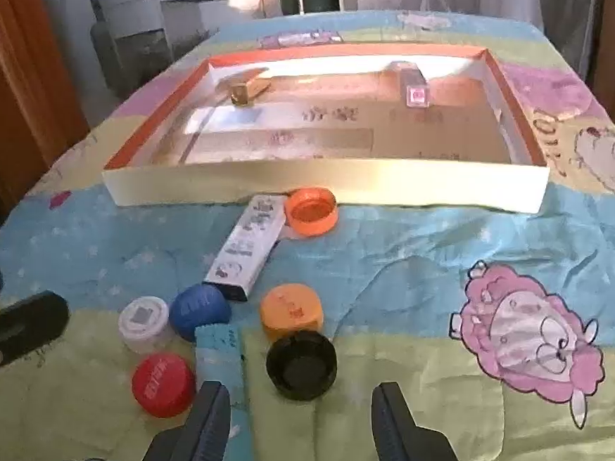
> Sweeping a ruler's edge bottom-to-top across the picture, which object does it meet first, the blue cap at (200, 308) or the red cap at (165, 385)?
The red cap
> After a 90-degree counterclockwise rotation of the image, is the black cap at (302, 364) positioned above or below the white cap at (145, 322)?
Above
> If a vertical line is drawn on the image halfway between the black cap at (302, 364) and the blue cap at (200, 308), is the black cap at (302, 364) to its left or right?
Right
